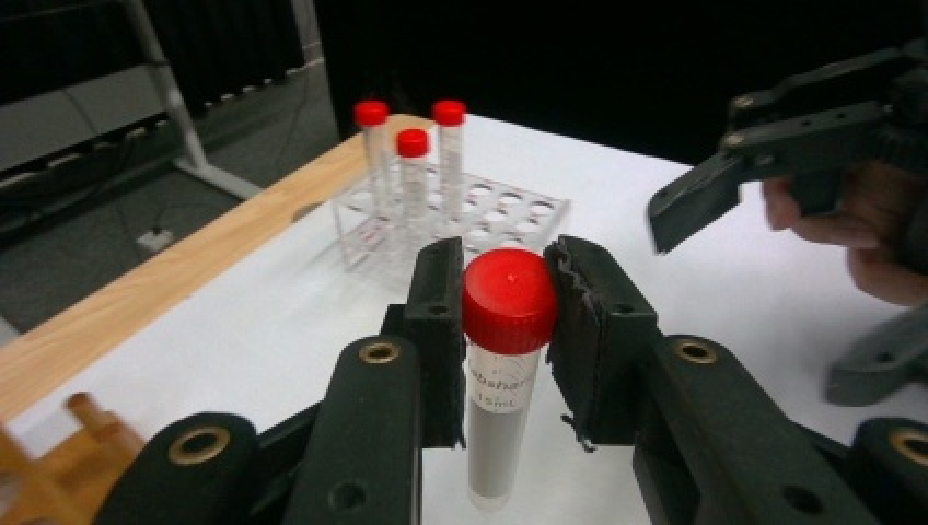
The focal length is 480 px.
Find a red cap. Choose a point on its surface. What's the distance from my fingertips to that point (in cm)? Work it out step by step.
Where the fingertips would meet: pixel (504, 294), depth ≈ 11.4 cm
Red cap: pixel (511, 300), depth ≈ 8.3 cm
Ahead = object depth - fingertip depth = 8.3 - 11.4 = -3.1 cm
Right of the fingertips ≈ -0.1 cm
Down from the fingertips ≈ -0.1 cm
Straight-line distance = √(ahead² + right² + down²) = √((-3.1)² + (-0.1)² + (-0.1)²) = 3.1 cm
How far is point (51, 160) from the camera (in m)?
1.720
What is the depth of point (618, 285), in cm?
7.9
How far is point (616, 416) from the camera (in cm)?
7.7
